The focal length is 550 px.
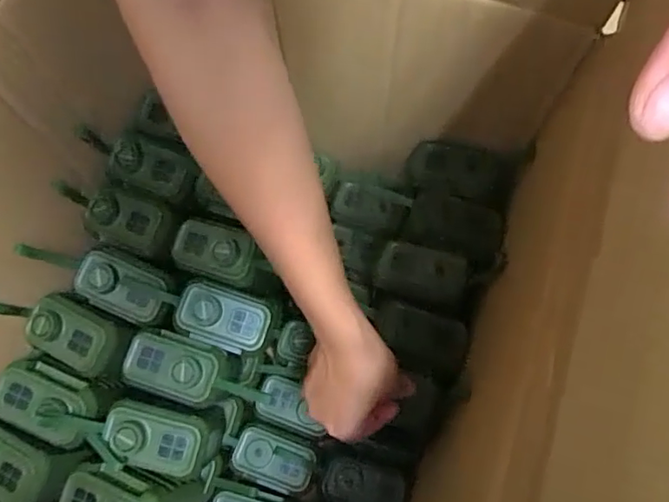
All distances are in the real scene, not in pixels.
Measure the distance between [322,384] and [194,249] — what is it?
200mm

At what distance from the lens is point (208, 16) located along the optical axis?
26.2 centimetres

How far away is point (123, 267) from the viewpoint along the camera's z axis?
50.9 cm

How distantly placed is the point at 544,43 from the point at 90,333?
0.44m

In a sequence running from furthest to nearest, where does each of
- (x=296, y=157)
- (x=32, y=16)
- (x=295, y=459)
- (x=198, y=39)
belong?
(x=295, y=459), (x=32, y=16), (x=296, y=157), (x=198, y=39)

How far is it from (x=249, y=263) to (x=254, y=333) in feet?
0.21

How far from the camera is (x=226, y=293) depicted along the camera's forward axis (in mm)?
498

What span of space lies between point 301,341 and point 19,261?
27.1 cm

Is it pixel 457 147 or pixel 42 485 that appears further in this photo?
pixel 457 147

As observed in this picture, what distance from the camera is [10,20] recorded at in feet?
1.35

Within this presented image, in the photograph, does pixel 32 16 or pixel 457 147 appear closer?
pixel 32 16

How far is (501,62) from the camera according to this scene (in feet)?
1.46

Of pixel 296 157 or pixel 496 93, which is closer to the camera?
pixel 296 157

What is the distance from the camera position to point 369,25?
45.5 cm

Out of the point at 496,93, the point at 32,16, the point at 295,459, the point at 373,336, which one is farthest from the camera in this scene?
the point at 295,459

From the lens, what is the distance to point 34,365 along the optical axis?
487 millimetres

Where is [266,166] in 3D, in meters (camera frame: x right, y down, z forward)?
(-0.036, -0.044, 0.299)

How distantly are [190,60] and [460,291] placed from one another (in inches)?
12.76

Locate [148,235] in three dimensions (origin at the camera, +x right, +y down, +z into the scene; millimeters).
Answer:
(-175, -13, 532)

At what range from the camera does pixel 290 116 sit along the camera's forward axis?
0.997ft

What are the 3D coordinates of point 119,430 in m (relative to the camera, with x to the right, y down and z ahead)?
(-0.176, 0.147, 0.449)

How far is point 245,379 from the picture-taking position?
1.853 ft
